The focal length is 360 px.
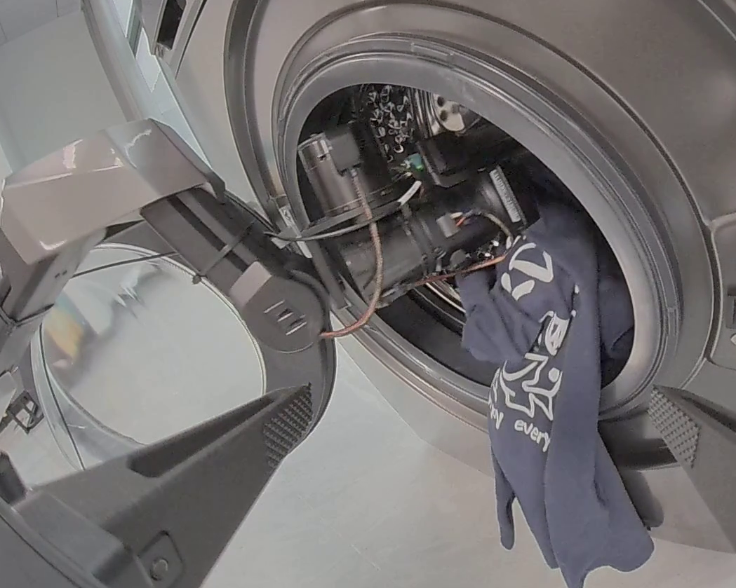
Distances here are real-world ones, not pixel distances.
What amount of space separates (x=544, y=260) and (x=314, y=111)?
180 millimetres

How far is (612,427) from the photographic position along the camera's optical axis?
24.1 centimetres

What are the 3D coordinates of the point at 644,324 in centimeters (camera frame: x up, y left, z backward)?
(-2.1, -13.0, -14.5)

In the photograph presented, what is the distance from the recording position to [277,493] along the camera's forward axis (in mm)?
806

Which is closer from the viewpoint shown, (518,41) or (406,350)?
(518,41)

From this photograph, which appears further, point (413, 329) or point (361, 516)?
point (361, 516)

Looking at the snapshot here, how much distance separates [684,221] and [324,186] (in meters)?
0.201

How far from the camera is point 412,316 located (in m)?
0.408

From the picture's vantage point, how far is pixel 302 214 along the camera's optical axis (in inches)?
13.65

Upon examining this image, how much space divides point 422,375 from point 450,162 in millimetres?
286

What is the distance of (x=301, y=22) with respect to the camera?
0.582 ft

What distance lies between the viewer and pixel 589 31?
0.266 feet

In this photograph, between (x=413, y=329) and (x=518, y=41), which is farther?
(x=413, y=329)

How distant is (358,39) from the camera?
15.5 centimetres

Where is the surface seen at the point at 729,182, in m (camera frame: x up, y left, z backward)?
(0.032, -0.119, -0.079)

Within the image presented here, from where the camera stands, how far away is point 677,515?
0.263m

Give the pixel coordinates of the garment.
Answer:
[556,427]

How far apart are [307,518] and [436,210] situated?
726 mm
